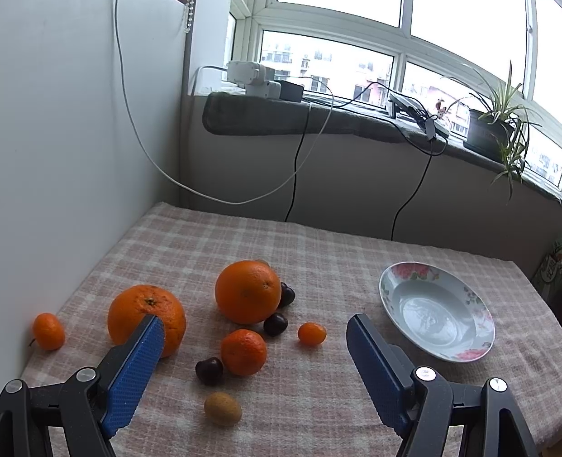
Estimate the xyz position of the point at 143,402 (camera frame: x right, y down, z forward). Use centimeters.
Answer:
(-10.9, 14.1, 17.3)

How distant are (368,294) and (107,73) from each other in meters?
0.435

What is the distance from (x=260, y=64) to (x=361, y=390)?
560mm

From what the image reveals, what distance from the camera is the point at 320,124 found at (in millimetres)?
516

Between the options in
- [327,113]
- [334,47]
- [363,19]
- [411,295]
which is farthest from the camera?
[334,47]

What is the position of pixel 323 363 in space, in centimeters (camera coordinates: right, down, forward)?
(4.3, 12.8, 24.3)

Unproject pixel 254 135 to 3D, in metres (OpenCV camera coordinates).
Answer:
(-0.051, -0.188, 0.538)

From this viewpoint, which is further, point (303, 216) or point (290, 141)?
point (303, 216)

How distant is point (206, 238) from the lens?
0.404 meters

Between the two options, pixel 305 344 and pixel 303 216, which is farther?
pixel 303 216

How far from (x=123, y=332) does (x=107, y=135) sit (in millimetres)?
247

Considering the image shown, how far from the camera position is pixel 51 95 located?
0.173 m

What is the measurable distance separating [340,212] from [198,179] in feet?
1.046

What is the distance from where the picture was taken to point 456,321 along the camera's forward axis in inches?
12.13

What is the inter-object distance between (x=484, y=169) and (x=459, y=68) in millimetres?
912

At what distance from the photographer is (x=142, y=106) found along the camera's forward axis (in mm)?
364

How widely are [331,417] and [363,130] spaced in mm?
499

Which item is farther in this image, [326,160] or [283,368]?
[326,160]

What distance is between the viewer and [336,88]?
1200 mm

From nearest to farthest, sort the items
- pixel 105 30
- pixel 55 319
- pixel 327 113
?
pixel 55 319 < pixel 105 30 < pixel 327 113

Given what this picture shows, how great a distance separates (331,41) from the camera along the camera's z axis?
1.078m

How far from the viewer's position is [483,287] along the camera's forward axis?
398 millimetres

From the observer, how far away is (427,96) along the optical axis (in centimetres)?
114.6
